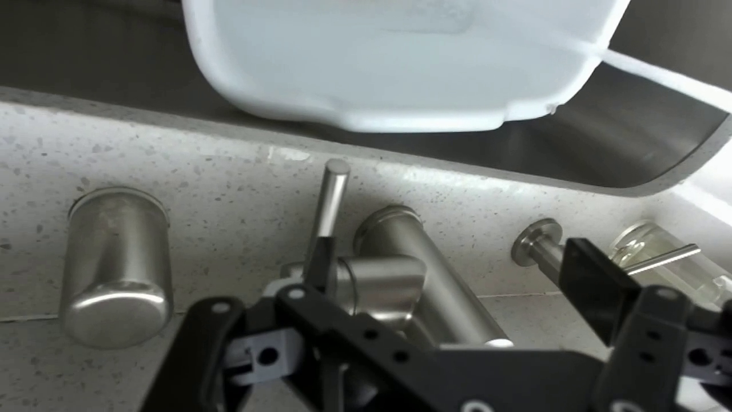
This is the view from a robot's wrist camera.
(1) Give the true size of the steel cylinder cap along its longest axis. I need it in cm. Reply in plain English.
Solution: The longest measurement of the steel cylinder cap is around 7.8 centimetres.
